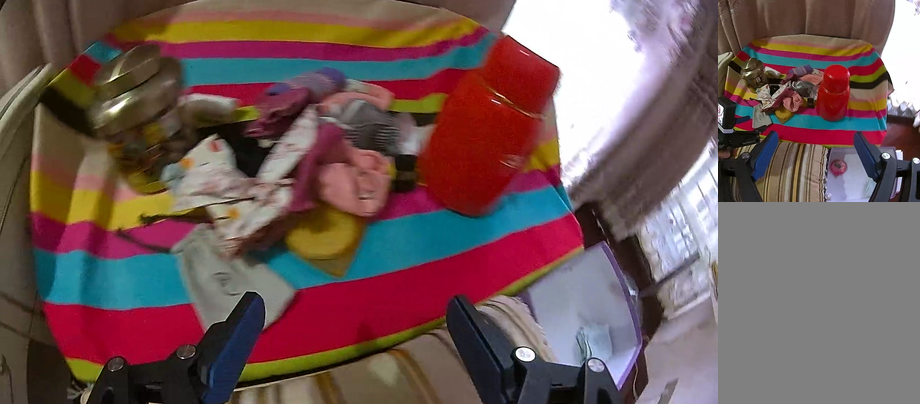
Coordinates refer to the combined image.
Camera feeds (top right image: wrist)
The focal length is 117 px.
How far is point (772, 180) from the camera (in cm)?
28.7
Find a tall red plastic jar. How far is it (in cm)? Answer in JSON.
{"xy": [833, 94], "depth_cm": 38.2}
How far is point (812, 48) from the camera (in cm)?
71.3
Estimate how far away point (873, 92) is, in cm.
56.5
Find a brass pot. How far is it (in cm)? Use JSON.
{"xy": [751, 71], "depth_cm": 50.3}
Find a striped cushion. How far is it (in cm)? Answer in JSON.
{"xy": [791, 181], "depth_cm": 29.4}
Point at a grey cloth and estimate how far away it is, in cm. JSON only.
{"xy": [760, 117], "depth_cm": 51.2}
